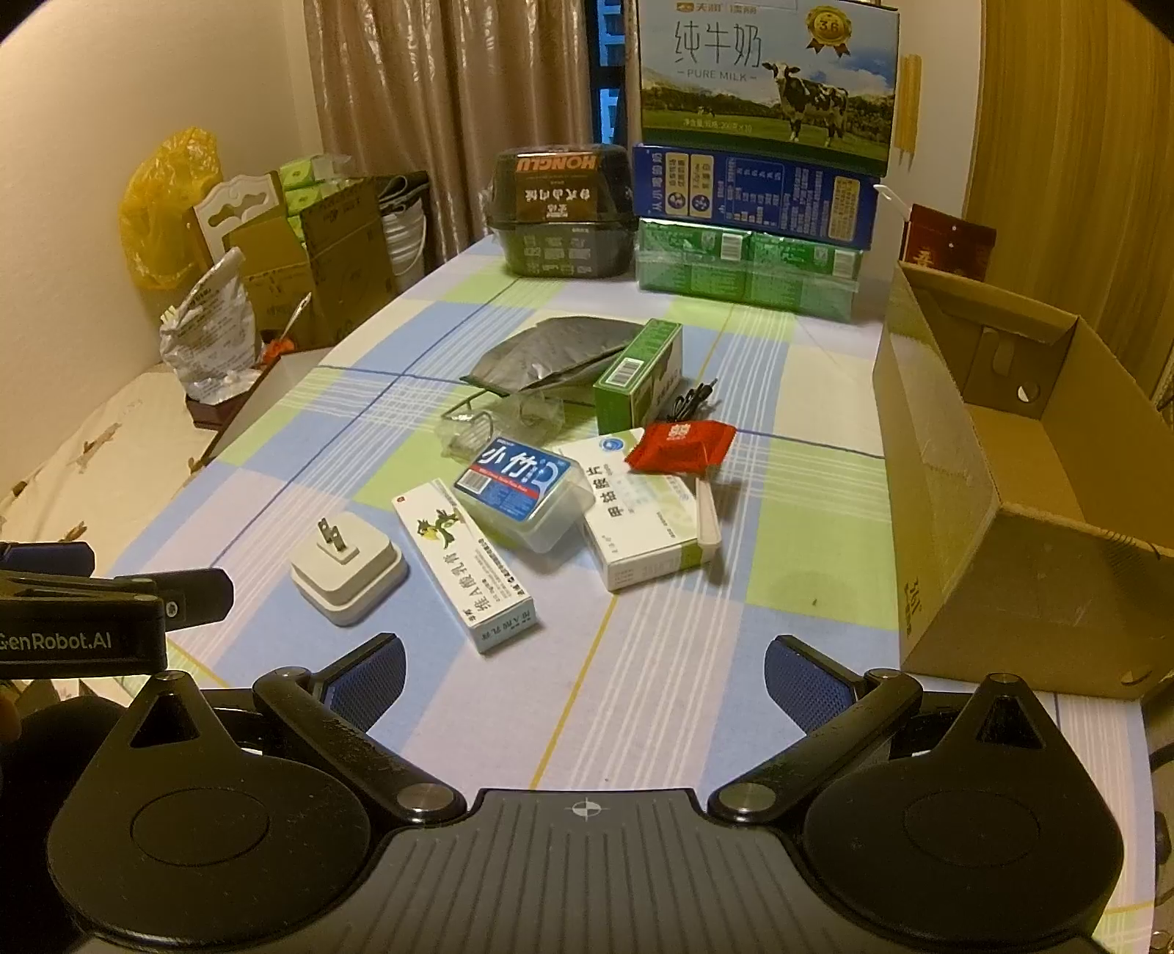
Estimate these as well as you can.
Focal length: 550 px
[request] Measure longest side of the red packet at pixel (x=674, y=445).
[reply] approximately 0.061 m
